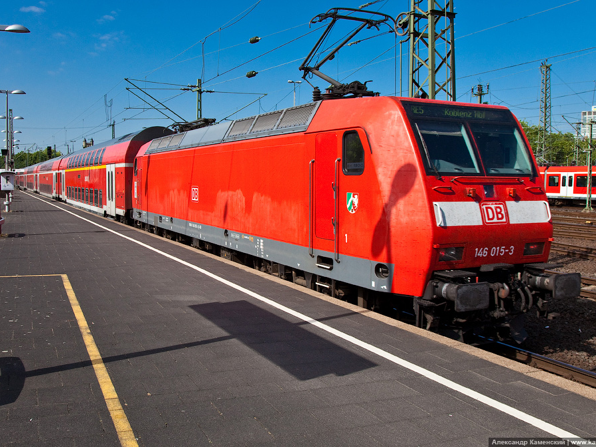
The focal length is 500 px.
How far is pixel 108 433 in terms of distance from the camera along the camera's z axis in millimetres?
3680

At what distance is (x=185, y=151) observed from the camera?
14456 millimetres

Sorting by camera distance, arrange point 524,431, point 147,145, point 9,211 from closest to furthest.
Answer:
point 524,431, point 147,145, point 9,211

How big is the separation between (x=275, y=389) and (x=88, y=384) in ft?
5.63

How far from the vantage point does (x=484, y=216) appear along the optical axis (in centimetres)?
651

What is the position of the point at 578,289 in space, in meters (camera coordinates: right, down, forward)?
(3.66, 0.87, 6.52)

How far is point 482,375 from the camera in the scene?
16.0 feet

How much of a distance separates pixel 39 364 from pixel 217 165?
7.62 m

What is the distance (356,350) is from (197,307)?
285 cm

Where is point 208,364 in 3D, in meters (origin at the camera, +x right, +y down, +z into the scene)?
(-0.92, 1.45, 5.11)

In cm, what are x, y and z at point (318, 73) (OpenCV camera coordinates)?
(44, -321, 1061)

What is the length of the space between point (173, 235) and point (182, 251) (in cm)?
385

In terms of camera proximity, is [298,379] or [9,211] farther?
[9,211]

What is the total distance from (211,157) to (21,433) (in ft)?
30.6

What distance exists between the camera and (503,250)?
6679 mm

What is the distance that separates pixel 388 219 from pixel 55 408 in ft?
14.1

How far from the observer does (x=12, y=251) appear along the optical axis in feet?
43.4

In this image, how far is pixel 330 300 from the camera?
7.85 metres

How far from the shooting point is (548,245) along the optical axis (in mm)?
7093

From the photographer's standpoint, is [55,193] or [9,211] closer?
[9,211]

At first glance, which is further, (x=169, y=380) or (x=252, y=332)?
(x=252, y=332)

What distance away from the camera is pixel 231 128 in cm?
1167

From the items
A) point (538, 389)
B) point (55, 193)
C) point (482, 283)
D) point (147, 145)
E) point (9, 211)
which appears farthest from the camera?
point (55, 193)
